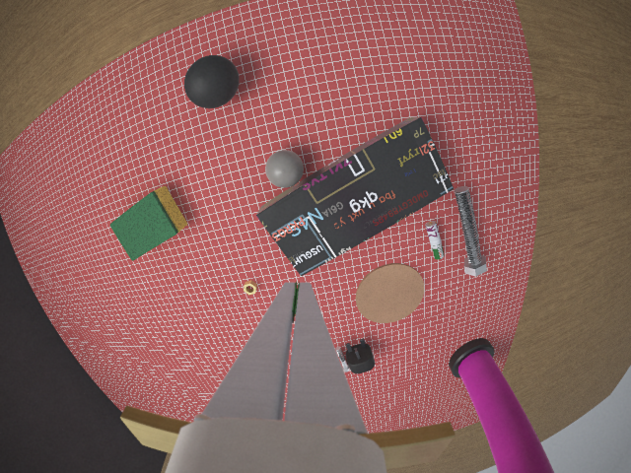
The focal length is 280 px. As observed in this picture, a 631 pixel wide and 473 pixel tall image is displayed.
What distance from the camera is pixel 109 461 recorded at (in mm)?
395

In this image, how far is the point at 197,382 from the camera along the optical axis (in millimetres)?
442

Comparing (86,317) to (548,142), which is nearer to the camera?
(86,317)

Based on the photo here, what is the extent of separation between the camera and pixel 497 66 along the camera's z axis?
0.808 feet

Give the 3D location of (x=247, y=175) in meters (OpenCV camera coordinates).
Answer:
(-0.076, -0.069, 0.301)

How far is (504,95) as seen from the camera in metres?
0.260

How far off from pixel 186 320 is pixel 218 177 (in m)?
0.230

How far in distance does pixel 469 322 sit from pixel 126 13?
147.5cm

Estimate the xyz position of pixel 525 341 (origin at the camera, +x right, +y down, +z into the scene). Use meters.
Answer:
(1.355, 0.679, 1.339)

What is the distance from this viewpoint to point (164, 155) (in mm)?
288

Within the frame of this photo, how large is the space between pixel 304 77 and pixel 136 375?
619mm

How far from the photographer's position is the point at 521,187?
1.006 feet

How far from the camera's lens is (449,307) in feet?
1.241

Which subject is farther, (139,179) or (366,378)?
(366,378)

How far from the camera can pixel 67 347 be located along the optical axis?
43.0 centimetres

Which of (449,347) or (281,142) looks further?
(449,347)

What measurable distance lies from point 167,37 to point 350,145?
0.257 meters
